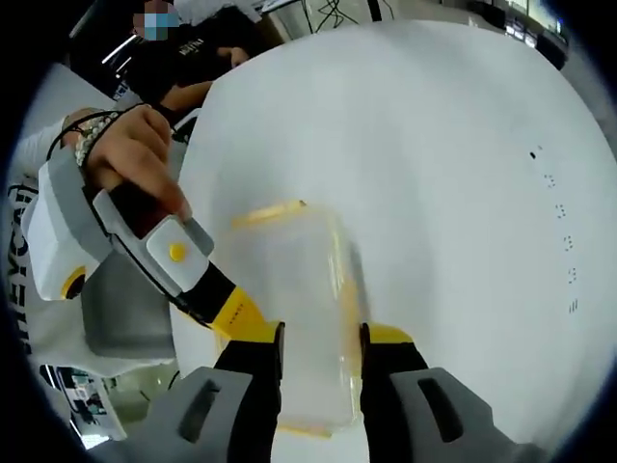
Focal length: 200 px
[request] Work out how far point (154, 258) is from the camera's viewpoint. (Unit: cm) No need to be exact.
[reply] 7
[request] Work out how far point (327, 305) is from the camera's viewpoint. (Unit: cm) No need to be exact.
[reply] 19
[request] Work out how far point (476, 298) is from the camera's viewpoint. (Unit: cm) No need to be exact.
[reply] 15
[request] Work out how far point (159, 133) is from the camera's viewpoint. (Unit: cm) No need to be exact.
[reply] 9
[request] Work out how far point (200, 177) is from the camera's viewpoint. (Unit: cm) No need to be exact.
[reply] 30
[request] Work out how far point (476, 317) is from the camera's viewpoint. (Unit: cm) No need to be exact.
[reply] 14
